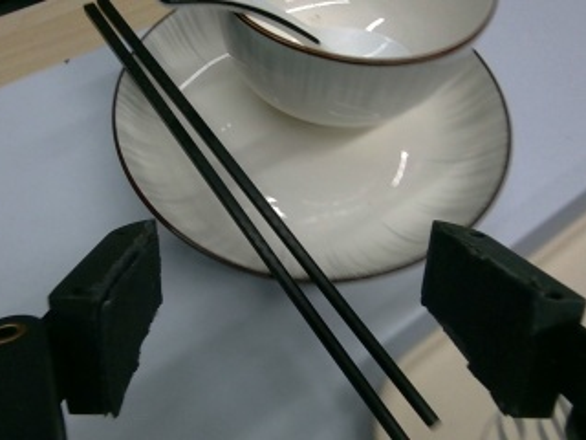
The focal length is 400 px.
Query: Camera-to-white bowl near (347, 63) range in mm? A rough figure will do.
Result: 138 mm
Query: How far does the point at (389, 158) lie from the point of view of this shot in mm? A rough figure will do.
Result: 203 mm
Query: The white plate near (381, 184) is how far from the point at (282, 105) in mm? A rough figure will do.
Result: 62 mm
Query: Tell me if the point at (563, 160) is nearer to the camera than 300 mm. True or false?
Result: true
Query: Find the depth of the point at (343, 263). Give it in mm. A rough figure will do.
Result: 166 mm
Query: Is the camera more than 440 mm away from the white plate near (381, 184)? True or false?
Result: false
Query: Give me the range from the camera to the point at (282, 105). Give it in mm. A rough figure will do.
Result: 171 mm
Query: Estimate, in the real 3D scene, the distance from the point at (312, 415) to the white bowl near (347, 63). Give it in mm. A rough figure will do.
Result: 131 mm
